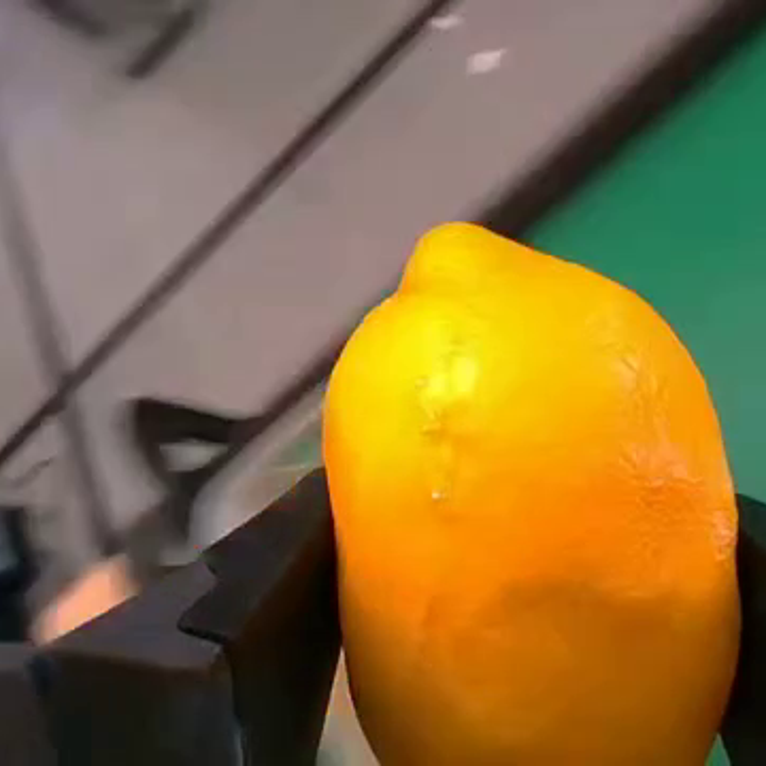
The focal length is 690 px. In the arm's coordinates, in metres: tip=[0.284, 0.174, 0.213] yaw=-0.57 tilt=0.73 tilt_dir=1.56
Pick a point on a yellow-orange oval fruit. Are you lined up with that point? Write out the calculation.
Yellow-orange oval fruit: at (528, 530)
Where the gripper would land, going straight down: (501, 510)
Gap right in the image ≈ 0.016 m
Gap up in the image ≈ -0.005 m
Image right, in the arm's axes = (cos(yaw), sin(yaw)) = (cos(-0.57), sin(-0.57)) = (0.842, -0.540)
Image up, in the arm's axes = (-sin(yaw), cos(yaw)) = (0.540, 0.842)
Move = gap right × image right + gap up × image up = 0.016 × (0.842, -0.540) + (-0.005) × (0.540, 0.842) = (0.011, -0.013) m
New position = tip + move = (0.284, 0.174) + (0.011, -0.013) = (0.295, 0.161) m
Length of the move = √(0.011² + (-0.013)²) = 0.017 m
Lined up (within 0.02 m)? 0.017 < 0.02, so yes
